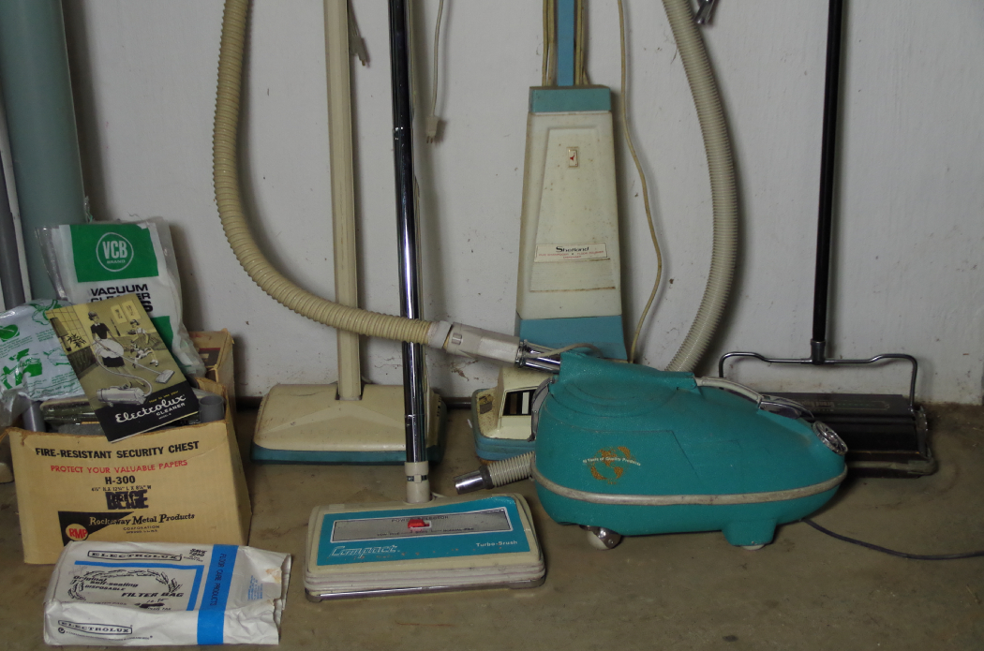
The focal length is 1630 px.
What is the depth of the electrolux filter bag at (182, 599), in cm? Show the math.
Edges: (45, 593), (286, 593)
True size ≈ 34.8 cm
Size in pixels = 286 − 45 = 241 px
Depth = focal length × true size / size in pixels = 1630 × 34.8 / 241 = 235.4 cm
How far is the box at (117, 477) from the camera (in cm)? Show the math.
Edges: (16, 501), (243, 469)
True size ≈ 35.0 cm
Size in pixels = √((243 − 16)² + (501 − 469)²) = 229 px
Depth = focal length × true size / size in pixels = 1630 × 35.0 / 229 = 249.1 cm
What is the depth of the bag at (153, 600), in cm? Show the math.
Edges: (45, 592), (287, 592)
True size ≈ 34.9 cm
Size in pixels = 287 − 45 = 242 px
Depth = focal length × true size / size in pixels = 1630 × 34.9 / 242 = 235.1 cm
